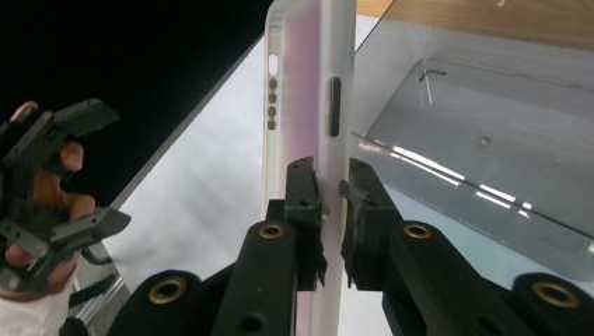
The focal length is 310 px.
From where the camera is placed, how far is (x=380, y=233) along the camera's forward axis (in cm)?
7.4

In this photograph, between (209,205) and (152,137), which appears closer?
(209,205)

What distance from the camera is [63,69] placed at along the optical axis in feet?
3.114

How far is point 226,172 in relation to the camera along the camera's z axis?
0.421 meters

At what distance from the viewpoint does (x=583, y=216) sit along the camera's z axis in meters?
0.234

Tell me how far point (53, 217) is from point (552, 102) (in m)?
0.438

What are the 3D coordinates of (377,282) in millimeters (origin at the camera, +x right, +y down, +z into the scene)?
(20, 29, 76)

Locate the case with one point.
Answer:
(308, 90)

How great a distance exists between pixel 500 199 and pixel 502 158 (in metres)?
0.040

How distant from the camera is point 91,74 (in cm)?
101.4

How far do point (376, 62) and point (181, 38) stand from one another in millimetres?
1081

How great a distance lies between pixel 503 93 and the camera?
0.303 meters

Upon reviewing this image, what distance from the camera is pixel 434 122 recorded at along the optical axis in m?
0.320

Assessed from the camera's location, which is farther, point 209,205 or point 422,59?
point 209,205

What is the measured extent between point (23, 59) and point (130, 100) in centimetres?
33.0

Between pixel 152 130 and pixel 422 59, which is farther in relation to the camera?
pixel 152 130

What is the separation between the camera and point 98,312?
1.374 m

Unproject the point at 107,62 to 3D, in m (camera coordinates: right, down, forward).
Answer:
(-0.644, -0.358, 1.030)
